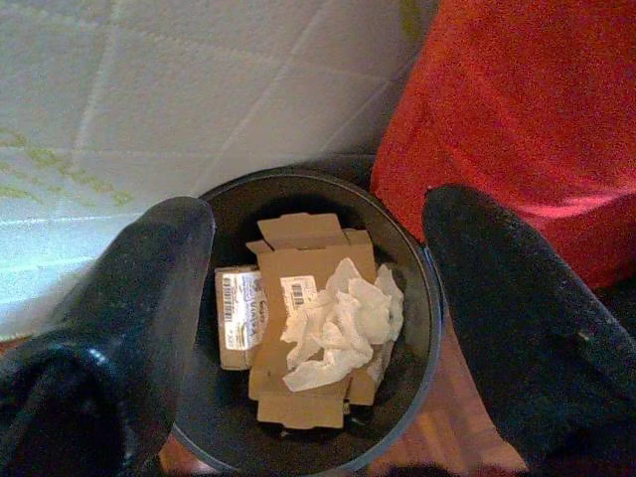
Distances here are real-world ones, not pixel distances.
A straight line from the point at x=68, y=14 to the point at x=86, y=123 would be 8.4 centimetres long.
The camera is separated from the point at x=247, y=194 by 43.6 centimetres.
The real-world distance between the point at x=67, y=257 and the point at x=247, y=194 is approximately 21.7 centimetres.
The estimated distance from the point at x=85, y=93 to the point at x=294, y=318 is 38.8 centimetres.
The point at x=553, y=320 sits 5.9 centimetres from the camera.
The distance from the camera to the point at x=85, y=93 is 21.9 centimetres.
